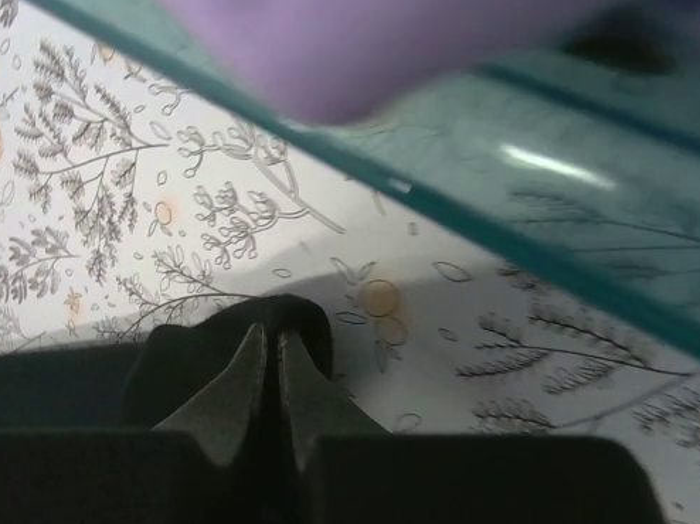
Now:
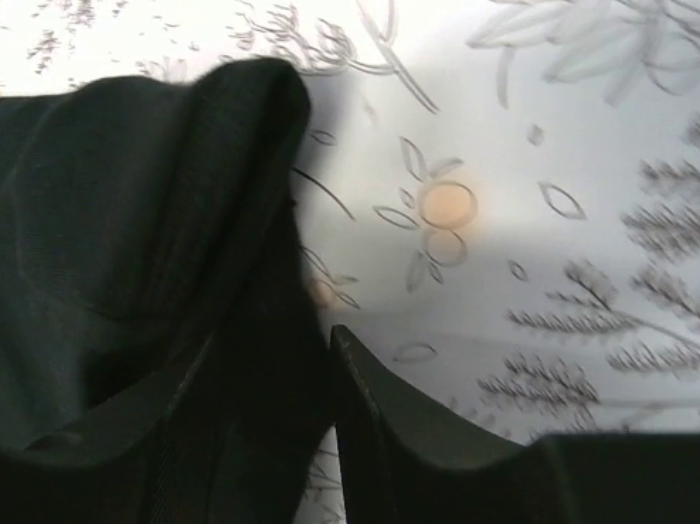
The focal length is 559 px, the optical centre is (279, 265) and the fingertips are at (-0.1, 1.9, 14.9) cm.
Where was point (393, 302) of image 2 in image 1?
[375, 385]
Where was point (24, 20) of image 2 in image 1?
[80, 247]
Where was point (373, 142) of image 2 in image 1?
[314, 267]
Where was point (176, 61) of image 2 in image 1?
[175, 247]
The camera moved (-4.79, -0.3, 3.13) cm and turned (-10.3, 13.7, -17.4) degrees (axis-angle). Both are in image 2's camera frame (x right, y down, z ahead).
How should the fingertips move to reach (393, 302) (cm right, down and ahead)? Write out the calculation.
Same point in image 1: (375, 385)
Lens distortion: small
Corrected for the turn = (375, 385) rotated by (10.3, -13.7, 17.4) degrees = (217, 286)
Disparity in x = 217 - 393 = -176 px
Pixels from centre = 217 - 279 = -62 px
Depth = (focal length · move right - pixels from centre · move ahead) / disparity = (559 · (-4.79) - (-62) · 3.13) / (-176) = (-2677.61 - (-194.06)) / (-176) = -2483.55 / (-176) = 14.1 cm
Right of the camera = (x - centre x) · depth / focal length = (393 - 279) · 14.1 / 559 = 2.9 cm
Down from the camera = (y - centre y) · depth / focal length = (302 - 265) · 14.1 / 559 = 0.9 cm
Offset = (right, down, depth) - fingertips = (2.9, 0.9, 14.1) - (-0.1, 1.9, 14.9) = (3.0, -1.0, -0.8) cm
Between the fingers? maybe
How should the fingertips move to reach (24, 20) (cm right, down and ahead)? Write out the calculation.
Same point in image 1: (80, 247)
Lens distortion: small
Corrected for the turn = (80, 247) rotated by (10.3, -13.7, 17.4) degrees = (-62, 45)
Disparity in x = -62 - 24 = -86 px
Pixels from centre = -62 - 279 = -341 px
Depth = (focal length · move right - pixels from centre · move ahead) / disparity = (559 · (-4.79) - (-341) · 3.13) / (-86) = (-2677.61 - (-1067.33)) / (-86) = -1610.28 / (-86) = 18.7 cm
Right of the camera = (x - centre x) · depth / focal length = (24 - 279) · 18.7 / 559 = -8.5 cm
Down from the camera = (y - centre y) · depth / focal length = (20 - 265) · 18.7 / 559 = -8.2 cm
Offset = (right, down, depth) - fingertips = (-8.5, -8.2, 18.7) - (-0.1, 1.9, 14.9) = (-8.4, -10.1, 3.8) cm
Between the fingers? no
